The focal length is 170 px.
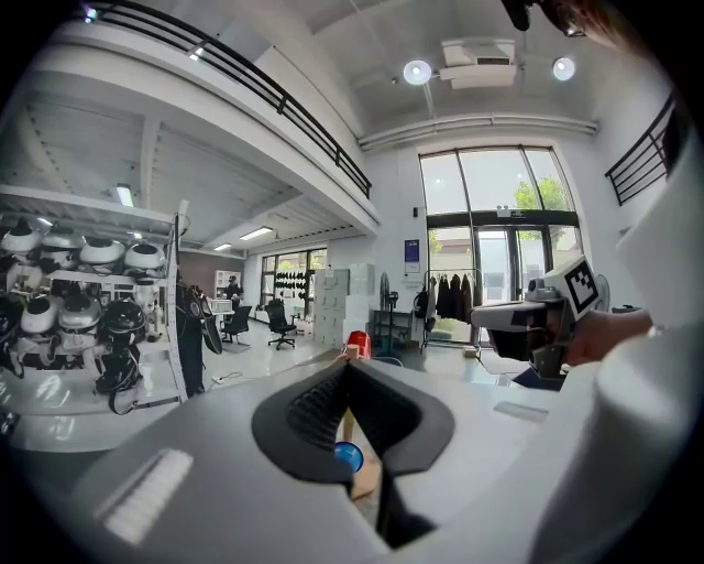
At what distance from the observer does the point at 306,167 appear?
168.1 centimetres

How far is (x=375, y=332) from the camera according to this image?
10.691 ft

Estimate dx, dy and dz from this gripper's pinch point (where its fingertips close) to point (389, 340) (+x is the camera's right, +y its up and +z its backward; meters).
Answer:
(0.724, -1.006, -2.501)

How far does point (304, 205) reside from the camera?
282.4 cm

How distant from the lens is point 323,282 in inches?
145.46

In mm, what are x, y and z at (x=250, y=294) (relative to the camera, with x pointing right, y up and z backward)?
(-3331, -603, -5300)

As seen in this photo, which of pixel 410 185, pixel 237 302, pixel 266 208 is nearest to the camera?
pixel 266 208

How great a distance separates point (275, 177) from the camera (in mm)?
1997

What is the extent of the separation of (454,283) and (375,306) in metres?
1.592

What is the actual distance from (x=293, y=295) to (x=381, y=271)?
9.436 ft

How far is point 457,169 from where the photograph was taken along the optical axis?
2990 mm

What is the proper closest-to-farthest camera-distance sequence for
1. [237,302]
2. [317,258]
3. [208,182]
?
[208,182] < [237,302] < [317,258]

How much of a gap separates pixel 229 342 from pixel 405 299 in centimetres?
408.7

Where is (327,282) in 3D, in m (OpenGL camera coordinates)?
(-0.416, -0.114, -3.649)

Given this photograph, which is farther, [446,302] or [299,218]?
[299,218]

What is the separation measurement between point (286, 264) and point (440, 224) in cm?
447.2

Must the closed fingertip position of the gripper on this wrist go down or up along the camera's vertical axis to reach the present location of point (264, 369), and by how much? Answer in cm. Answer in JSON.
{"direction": "down", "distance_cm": 147.3}

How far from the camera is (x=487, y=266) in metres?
2.688

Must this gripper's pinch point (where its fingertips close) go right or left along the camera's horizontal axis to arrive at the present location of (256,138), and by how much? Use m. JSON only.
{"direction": "left", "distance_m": 0.809}

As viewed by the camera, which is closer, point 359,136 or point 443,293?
point 443,293

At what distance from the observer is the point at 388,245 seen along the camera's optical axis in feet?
11.354

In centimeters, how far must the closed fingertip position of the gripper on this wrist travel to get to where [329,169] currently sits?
232.1

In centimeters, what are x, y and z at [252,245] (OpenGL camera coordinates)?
(-291.2, 100.7, -472.9)

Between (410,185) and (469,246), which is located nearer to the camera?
(469,246)

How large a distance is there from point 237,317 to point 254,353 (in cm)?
81.1

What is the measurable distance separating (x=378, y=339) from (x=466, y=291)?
186.3cm

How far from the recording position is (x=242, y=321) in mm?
3126
